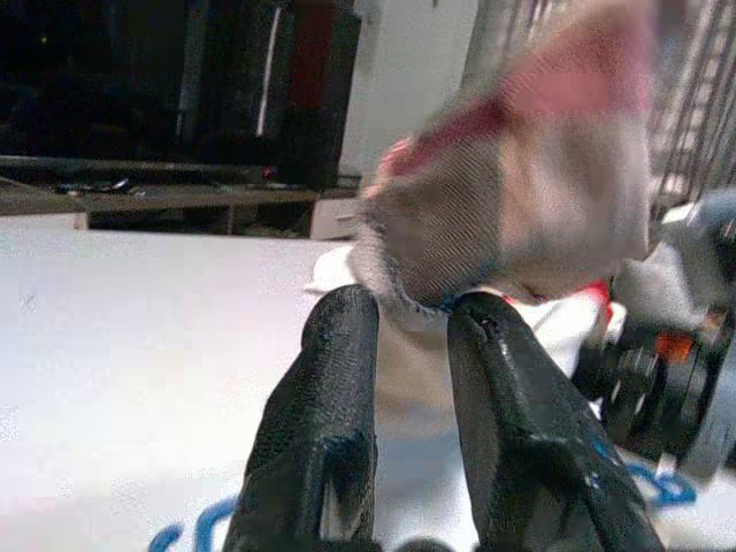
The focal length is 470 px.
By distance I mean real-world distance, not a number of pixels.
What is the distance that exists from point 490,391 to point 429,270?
0.034m

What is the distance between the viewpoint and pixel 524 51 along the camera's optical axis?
0.270ft

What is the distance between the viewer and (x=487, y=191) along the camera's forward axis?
0.292 feet

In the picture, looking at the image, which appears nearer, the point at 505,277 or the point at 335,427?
the point at 335,427

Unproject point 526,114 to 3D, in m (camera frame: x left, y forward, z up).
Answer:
(-0.026, 0.083, 0.029)

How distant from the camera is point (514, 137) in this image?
85mm

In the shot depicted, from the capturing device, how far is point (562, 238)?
9.1cm

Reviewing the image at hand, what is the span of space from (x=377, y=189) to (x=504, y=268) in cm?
3.1

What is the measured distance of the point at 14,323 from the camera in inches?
16.96

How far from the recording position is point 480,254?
9.3cm

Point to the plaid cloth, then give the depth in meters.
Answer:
(516, 194), 0.088 meters

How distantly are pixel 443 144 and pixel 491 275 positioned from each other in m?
0.028

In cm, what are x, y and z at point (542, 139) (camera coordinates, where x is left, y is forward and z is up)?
(-2.9, 8.3, 2.4)

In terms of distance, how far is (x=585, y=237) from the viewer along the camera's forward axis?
9.2cm

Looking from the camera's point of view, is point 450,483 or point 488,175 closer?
point 488,175

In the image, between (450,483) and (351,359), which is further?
(450,483)

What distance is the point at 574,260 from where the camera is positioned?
0.096m
